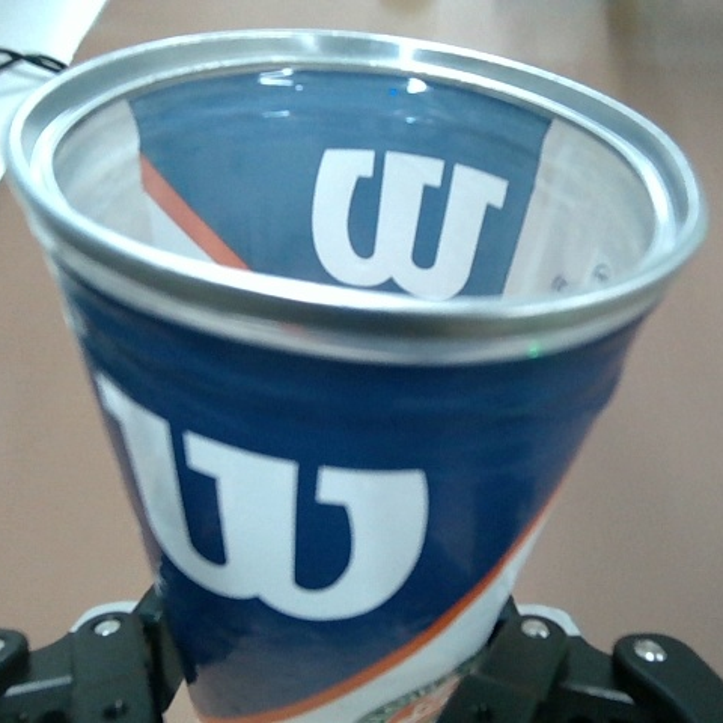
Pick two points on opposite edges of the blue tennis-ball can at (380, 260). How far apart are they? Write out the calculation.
Real size ≈ 13.8 cm
Opposite edges: (301, 32), (502, 606)
Size in the image = √((502 − 301)² + (606 − 32)²) = 608 px
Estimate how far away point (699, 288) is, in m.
0.39
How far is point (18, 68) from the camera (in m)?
0.57
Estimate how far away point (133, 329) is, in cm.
7.9
